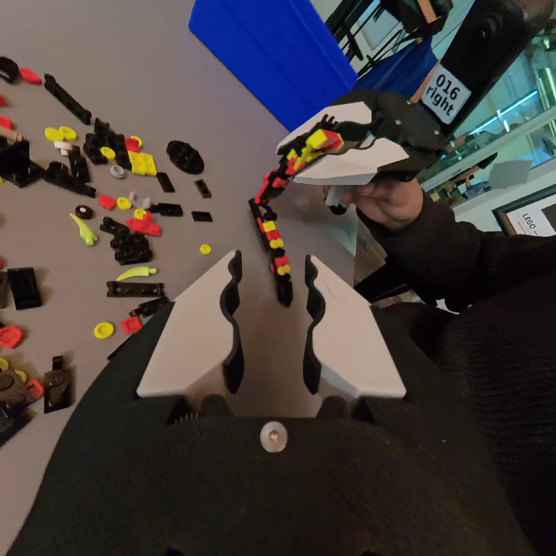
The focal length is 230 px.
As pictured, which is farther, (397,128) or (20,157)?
(397,128)

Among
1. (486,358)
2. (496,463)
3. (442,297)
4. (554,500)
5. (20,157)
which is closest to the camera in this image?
(20,157)

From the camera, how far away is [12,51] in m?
0.141

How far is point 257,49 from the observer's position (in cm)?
29.9

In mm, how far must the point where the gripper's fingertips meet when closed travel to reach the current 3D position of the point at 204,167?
124

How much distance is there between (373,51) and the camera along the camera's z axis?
446.4 centimetres

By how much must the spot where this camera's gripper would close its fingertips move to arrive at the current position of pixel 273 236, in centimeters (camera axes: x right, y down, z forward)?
(-0.4, -2.2, 4.9)

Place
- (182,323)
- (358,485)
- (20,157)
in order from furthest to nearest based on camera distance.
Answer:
(20,157), (182,323), (358,485)

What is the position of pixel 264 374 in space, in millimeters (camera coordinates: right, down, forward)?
(-10, 73, 175)

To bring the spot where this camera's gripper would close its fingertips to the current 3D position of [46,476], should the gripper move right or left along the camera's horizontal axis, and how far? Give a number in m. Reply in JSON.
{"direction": "left", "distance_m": 0.048}

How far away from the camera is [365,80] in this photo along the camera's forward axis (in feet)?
4.845

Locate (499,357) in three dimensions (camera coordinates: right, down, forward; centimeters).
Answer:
(20.4, 7.3, 21.5)

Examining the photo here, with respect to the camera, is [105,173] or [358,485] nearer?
[358,485]

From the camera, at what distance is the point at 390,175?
7.33 inches

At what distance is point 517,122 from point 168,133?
6.098 meters

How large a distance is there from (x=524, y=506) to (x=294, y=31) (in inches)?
19.20

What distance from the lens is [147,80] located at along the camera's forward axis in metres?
0.209

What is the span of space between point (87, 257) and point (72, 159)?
0.201 feet

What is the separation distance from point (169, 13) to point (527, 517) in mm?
566

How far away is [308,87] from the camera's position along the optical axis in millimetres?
328

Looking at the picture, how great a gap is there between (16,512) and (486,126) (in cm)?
626.4

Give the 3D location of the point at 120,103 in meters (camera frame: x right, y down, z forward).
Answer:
(-0.122, -0.135, 0.180)

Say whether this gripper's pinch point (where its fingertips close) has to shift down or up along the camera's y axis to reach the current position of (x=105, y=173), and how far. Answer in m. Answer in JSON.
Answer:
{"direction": "up", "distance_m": 0.053}

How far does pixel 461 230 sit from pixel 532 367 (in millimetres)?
200

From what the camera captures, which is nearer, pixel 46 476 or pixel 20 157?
pixel 46 476

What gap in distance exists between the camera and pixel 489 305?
0.863 feet

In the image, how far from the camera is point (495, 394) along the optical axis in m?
0.200
